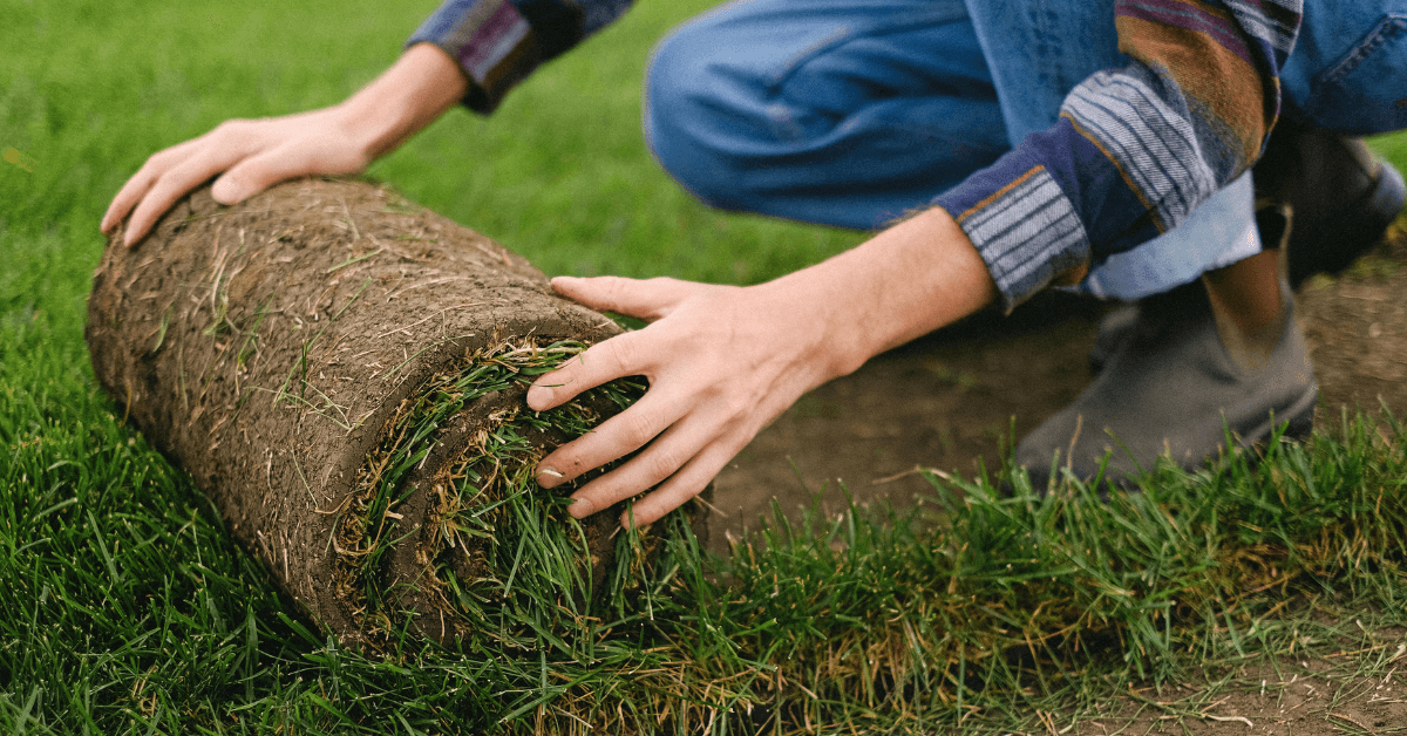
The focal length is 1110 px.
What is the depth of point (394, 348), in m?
0.651
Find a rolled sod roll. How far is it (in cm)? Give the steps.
Location: (368, 407)
Edges: (120, 233), (626, 597)
Apparent size = √((626 − 120)² + (597 − 233)²) = 623 px
Real size ≈ 38.0 cm
Depth = focal length × real size / apparent size = 1110 × 38.0 / 623 = 67.7 cm
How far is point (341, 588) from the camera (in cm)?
64.6
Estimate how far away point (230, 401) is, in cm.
72.4
